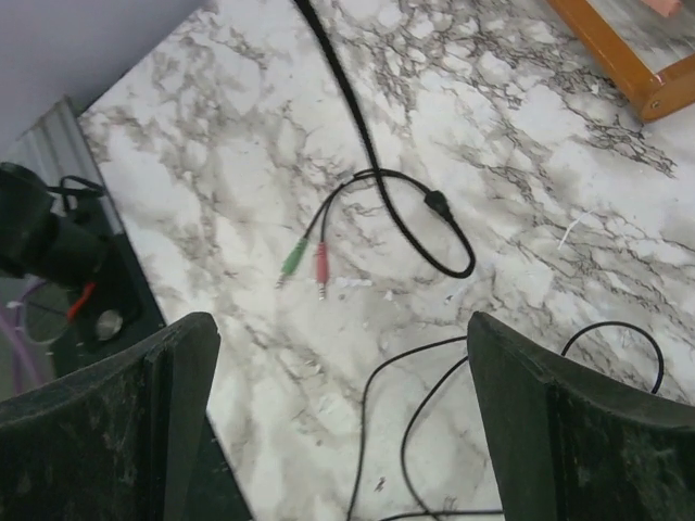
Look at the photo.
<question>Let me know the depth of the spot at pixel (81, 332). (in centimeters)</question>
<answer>~46.9 centimeters</answer>
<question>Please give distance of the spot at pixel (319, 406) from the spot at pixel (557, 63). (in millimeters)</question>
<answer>~329 millimeters</answer>
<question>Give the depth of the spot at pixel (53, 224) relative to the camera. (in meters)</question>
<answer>~0.431 meters</answer>
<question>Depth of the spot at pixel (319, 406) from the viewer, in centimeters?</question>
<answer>~34.9 centimeters</answer>
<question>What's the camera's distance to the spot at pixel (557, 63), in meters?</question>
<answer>~0.375 meters</answer>
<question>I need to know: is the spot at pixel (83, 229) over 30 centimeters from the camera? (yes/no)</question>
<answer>Yes</answer>
